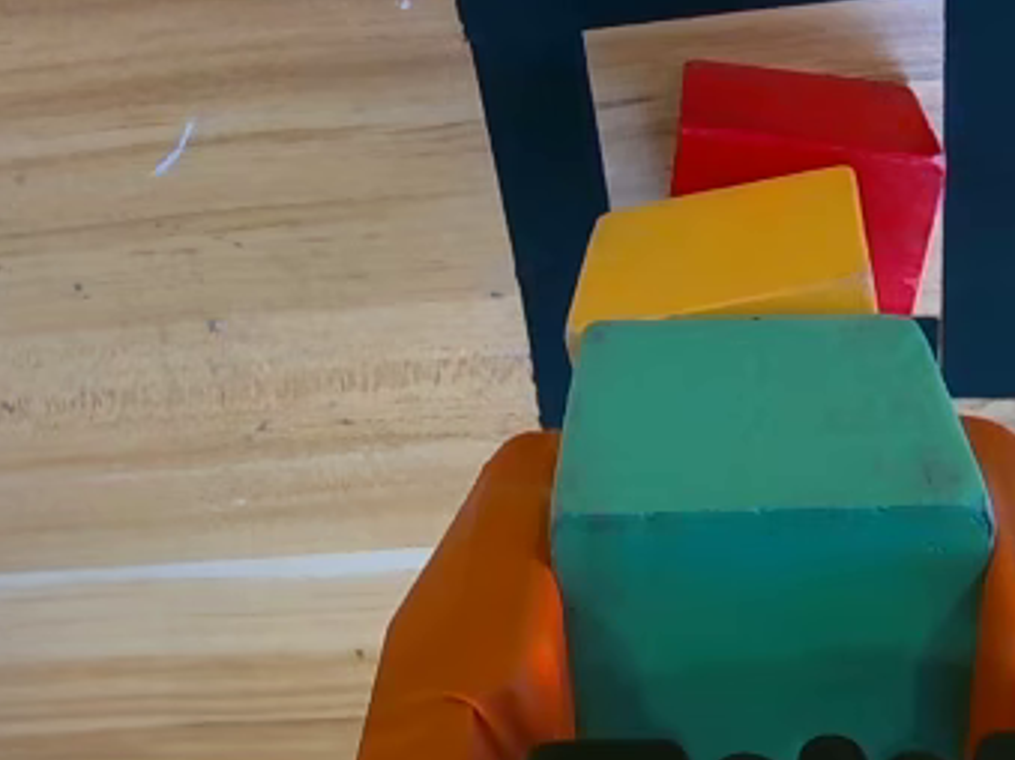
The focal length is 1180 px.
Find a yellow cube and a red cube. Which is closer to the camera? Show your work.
Yellow cube: pixel (779, 243), depth ≈ 15.4 cm
Red cube: pixel (753, 124), depth ≈ 17.7 cm
Comparison: 15.4 < 17.7
Closer: yellow cube
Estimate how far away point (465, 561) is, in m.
0.11
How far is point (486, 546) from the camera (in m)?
0.12
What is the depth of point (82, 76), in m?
0.21
